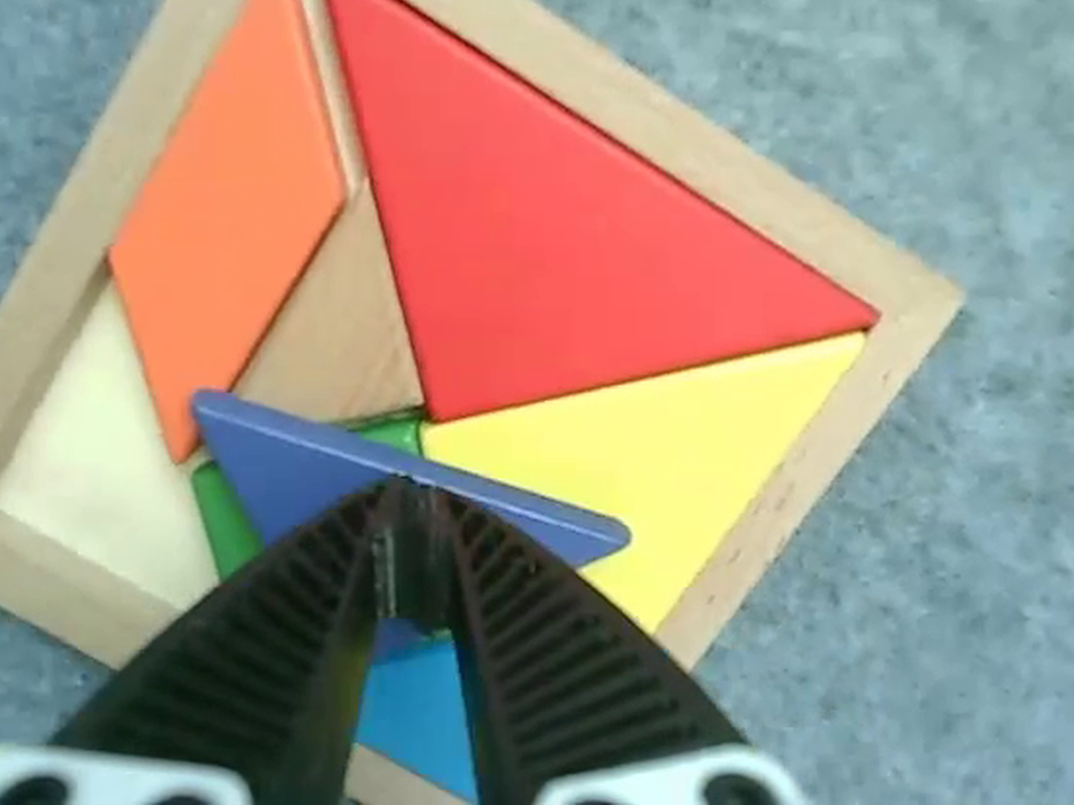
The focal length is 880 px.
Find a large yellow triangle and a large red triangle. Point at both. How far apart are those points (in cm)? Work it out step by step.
Large yellow triangle: pixel (670, 454), depth ≈ 13.3 cm
Large red triangle: pixel (561, 269), depth ≈ 12.7 cm
Gap in the image plane ≈ 3.2 cm
Depth gap = 13.3 - 12.7 = 0.6 cm
Distance = sqrt(gap in the image plane^2 + depth gap^2) = sqrt(3.2^2 + 0.6^2) = 3.3 cm
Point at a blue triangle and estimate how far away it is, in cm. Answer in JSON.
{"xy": [415, 722], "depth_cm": 14.0}
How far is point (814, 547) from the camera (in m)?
0.145
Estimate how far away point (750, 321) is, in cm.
12.9
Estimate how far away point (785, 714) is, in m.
0.150
